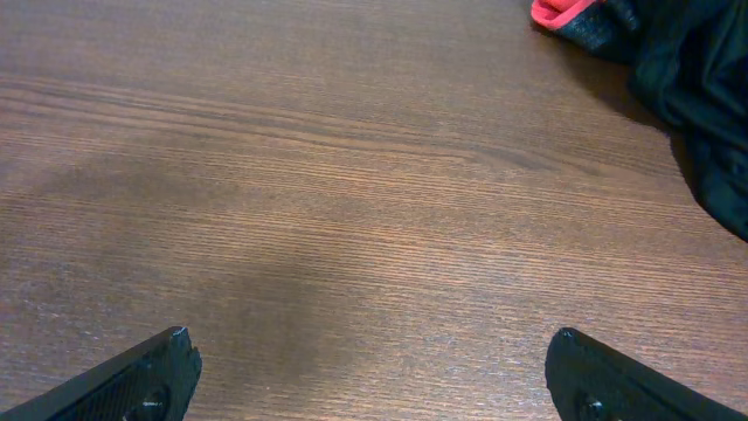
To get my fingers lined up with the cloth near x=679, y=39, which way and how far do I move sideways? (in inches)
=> 8.9 right
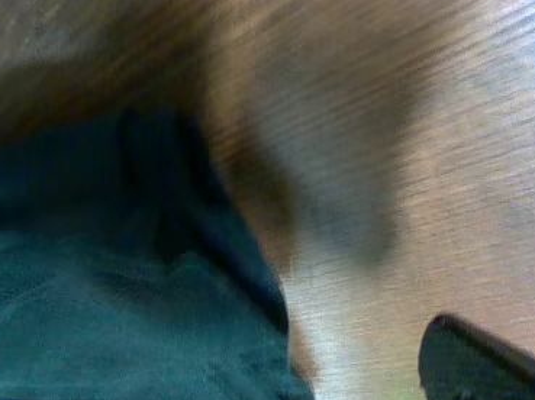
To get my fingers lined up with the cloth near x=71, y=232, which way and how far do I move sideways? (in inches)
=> 1.4 left
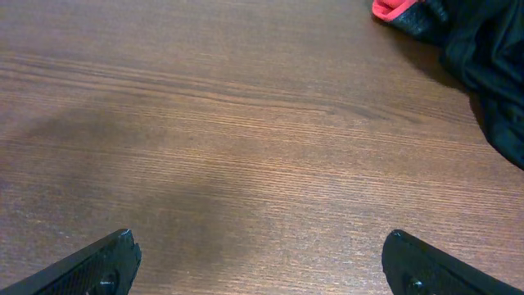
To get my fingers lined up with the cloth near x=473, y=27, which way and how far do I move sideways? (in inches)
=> 8.8 right
